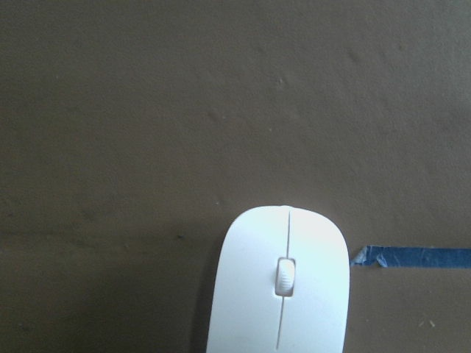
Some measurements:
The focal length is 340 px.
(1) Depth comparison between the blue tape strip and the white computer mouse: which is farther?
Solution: blue tape strip
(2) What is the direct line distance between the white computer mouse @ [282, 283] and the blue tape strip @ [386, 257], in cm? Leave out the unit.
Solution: 5.8
